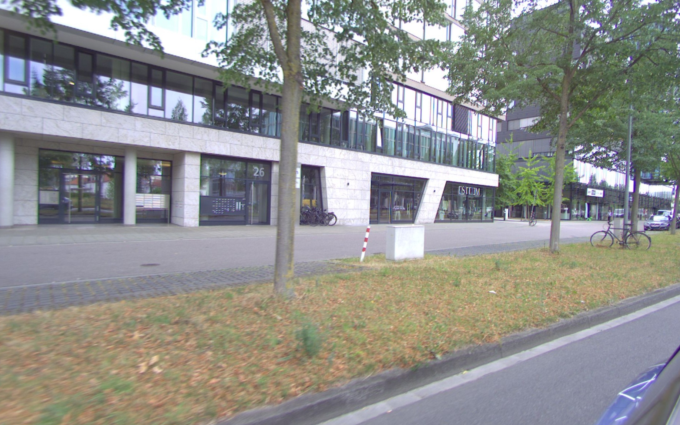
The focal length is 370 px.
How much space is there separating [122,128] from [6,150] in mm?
3853

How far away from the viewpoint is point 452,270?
25.4 feet

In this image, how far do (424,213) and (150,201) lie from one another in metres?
18.8

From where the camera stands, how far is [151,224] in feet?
54.9

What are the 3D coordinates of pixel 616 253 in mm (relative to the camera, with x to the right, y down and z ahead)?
(8522, 1217, 11431)

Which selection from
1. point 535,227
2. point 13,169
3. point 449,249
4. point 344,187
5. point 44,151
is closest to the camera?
point 449,249

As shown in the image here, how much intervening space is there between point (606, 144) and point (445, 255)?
1282 centimetres

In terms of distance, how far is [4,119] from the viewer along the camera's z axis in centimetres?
1277

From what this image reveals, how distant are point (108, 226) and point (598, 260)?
691 inches

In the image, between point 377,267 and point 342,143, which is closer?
point 377,267

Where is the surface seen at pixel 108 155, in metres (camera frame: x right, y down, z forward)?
(-10.83, -2.57, 17.07)

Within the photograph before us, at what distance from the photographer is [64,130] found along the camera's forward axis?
13882 mm

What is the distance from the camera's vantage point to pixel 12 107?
1290 centimetres

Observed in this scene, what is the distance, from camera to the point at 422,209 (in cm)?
2793

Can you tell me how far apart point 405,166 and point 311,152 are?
8274 mm

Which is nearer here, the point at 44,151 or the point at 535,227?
the point at 44,151

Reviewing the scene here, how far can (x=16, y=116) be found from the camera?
12978 millimetres

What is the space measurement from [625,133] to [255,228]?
53.5ft

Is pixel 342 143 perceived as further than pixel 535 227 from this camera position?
No

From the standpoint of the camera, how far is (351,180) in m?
23.3

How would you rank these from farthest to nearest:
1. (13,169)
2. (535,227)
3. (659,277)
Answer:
(535,227) > (13,169) > (659,277)

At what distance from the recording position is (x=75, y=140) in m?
15.3

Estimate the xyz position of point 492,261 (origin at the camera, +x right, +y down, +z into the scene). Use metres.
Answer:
(3.43, 1.07, 8.28)
